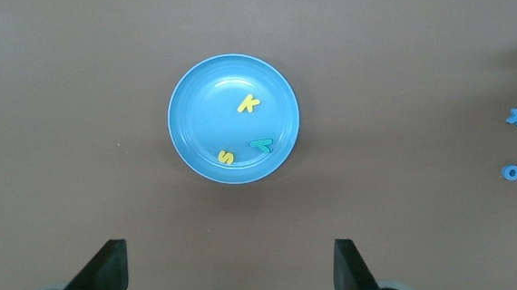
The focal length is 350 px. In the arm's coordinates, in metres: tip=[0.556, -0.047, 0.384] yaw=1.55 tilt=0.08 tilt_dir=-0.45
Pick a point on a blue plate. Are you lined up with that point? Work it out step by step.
Blue plate: at (234, 112)
Going straight down, the gripper lands at: (256, 114)
Error right in the image ~ -0.034 m
Error up in the image ~ 0.003 m
Image right, in the arm's axes = (cos(yaw), sin(yaw)) = (cos(1.55), sin(1.55)) = (0.021, 1.000)
Image up, in the arm's axes = (-sin(yaw), cos(yaw)) = (-1.000, 0.021)
Move = error right * image right + error up * image up = -0.034 * (0.021, 1.000) + 0.003 * (-1.000, 0.021) = (-0.004, -0.034) m
Goal = tip + move = (0.556, -0.047) + (-0.004, -0.034) = (0.552, -0.081) m
Distance to move = sqrt((-0.004)**2 + (-0.034)**2) = 0.034 m
Lined up (within 0.02 m)? 0.034 >= 0.02, so no
